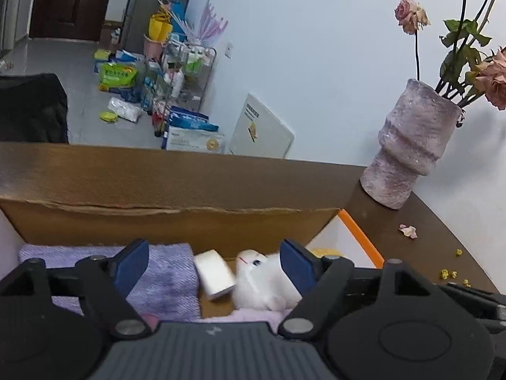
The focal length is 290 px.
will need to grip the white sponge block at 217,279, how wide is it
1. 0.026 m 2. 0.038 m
1
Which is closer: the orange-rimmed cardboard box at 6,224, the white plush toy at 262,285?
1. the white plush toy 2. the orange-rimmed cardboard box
2
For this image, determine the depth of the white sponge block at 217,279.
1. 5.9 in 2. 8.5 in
2
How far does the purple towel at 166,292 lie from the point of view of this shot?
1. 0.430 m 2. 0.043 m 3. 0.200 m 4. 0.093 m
3
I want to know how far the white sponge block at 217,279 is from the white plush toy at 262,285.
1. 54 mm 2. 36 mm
2
